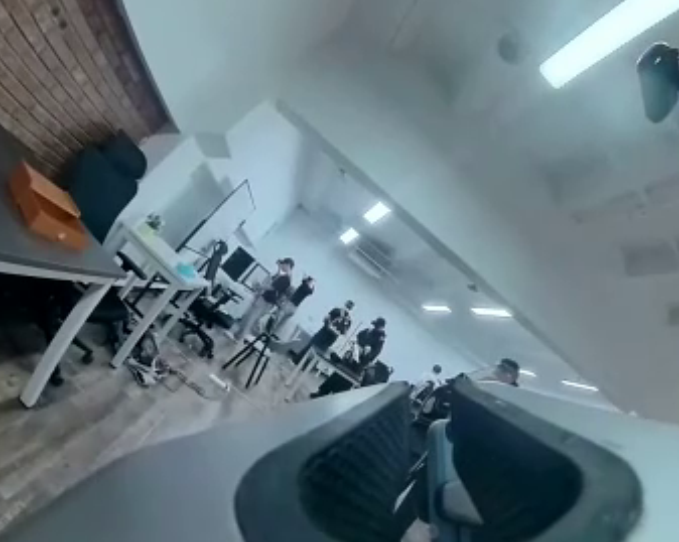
### Tell me how far into the scene the point at (454, 222) sits, measured from the camera. A rough figure will do.
Roughly 2.3 metres from the viewpoint.

### Camera distance of the point at (520, 206)? A rough figure will do.
Somewhere near 2.4 metres.

### Which of the point at (202, 178) or the point at (494, 85) is the shorter distance from the camera?
The point at (494, 85) is the nearer one.

### Is the point at (518, 277) less than 5 metres out from the lens? Return a boolean.
true

### How far back from the lens is the point at (448, 67)? A rough figure will do.
Roughly 2.1 metres.

